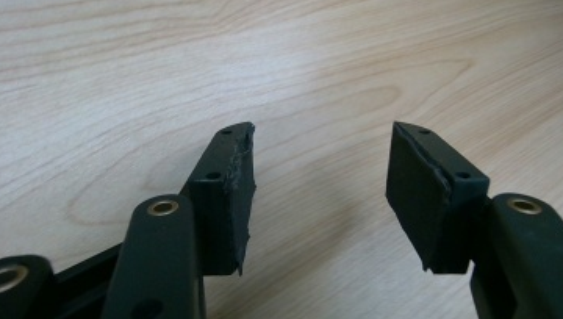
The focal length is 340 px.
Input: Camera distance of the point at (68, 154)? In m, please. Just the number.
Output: 0.104
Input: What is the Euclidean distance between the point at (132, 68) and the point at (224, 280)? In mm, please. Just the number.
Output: 78
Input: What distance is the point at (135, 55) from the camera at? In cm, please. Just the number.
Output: 12.2
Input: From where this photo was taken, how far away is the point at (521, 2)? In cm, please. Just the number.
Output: 19.1
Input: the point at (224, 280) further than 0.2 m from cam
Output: No
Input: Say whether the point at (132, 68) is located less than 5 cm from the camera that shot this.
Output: No
